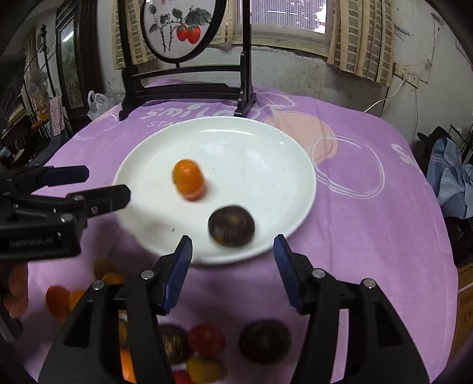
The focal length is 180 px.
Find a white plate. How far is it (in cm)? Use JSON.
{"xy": [253, 167], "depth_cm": 25.0}
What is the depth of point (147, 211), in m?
0.197
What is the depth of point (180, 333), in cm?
11.1
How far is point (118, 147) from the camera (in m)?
0.299
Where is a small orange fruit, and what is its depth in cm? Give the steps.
Pixel: (188, 179)
Edge pixels: (179, 160), (196, 198)
Apparent size = √((196 − 179)² + (198 − 160)²) = 42 px
Physical size ≈ 4.5 cm
Distance from the camera = focal length × physical size ÷ apparent size = 180 × 4.5 ÷ 42 = 19.3 cm
